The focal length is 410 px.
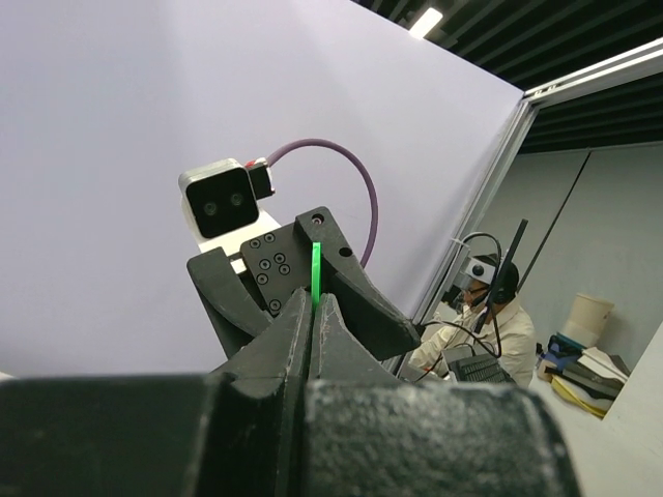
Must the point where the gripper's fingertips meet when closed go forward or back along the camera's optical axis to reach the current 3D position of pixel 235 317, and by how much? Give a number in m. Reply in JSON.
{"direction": "forward", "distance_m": 0.054}

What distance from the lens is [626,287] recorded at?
2.81 m

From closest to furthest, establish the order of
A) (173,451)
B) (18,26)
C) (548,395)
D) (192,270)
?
(173,451)
(192,270)
(18,26)
(548,395)

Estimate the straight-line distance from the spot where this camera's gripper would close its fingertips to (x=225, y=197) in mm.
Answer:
141

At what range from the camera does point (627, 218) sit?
307.9 cm

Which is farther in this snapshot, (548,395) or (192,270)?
(548,395)

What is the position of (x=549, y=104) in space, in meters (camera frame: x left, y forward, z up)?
(-0.413, 0.756, 0.280)

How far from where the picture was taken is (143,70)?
74.8cm

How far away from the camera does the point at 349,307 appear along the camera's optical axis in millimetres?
214

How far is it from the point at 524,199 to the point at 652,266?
172.3cm

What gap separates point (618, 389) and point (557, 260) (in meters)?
1.48

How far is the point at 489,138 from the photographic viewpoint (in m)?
0.83

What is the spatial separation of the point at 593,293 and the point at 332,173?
3.01 meters

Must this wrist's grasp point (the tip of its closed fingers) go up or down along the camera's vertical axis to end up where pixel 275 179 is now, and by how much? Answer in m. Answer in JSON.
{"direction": "up", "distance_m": 0.160}

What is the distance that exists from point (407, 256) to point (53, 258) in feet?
2.30

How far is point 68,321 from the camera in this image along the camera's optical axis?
80.1 cm

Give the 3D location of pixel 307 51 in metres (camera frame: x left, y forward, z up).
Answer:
(0.042, 0.769, 0.384)

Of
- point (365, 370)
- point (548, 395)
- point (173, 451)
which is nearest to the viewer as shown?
point (173, 451)

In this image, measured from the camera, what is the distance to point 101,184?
30.35 inches

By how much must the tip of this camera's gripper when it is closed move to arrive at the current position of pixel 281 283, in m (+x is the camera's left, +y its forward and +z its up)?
(0.024, 0.099, -0.001)

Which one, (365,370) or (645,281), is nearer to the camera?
(365,370)

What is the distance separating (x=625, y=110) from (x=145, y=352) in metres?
3.89

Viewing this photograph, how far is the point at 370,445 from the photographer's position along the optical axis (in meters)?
0.03

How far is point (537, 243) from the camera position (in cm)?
381.9

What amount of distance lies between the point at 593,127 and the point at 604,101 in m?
0.41

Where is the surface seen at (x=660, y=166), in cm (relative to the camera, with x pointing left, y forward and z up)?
(-251.1, 305.3, 66.0)

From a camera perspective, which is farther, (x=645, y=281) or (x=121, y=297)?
(x=645, y=281)
